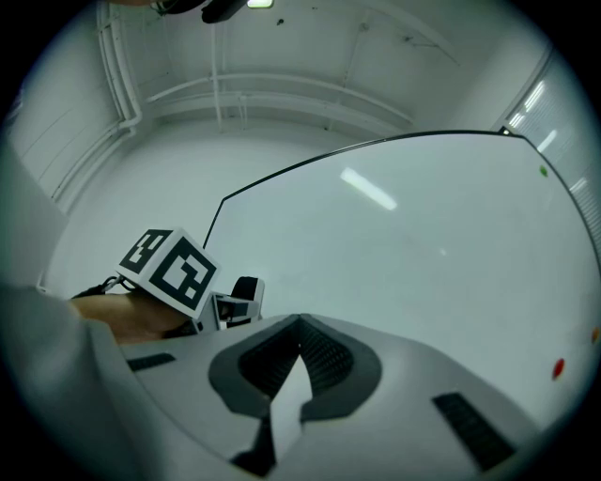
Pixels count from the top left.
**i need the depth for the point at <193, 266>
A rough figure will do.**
approximately 11 cm

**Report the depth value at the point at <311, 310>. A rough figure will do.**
approximately 21 cm

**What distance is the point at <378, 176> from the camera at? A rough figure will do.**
approximately 26 cm

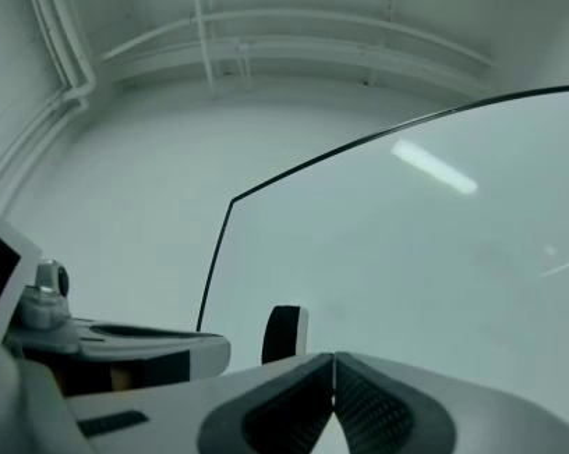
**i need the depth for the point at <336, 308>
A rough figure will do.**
approximately 27 cm

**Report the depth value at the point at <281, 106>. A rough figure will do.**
approximately 163 cm

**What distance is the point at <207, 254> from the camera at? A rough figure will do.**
approximately 108 cm

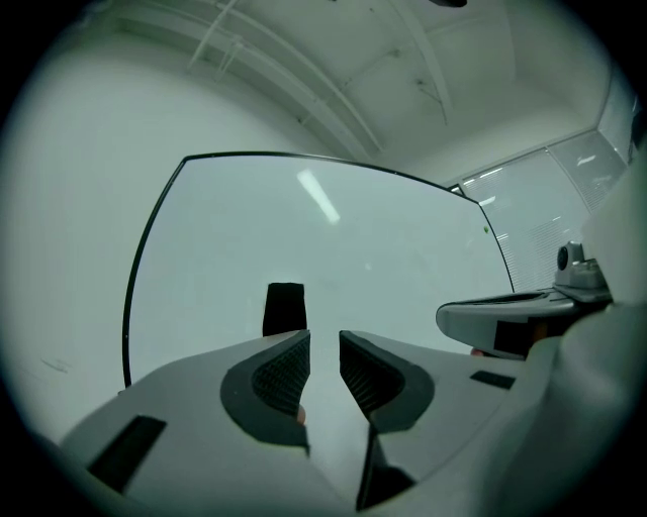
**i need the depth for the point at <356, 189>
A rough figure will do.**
approximately 35 cm

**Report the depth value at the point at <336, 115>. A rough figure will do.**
approximately 157 cm

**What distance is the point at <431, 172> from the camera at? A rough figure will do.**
approximately 166 cm

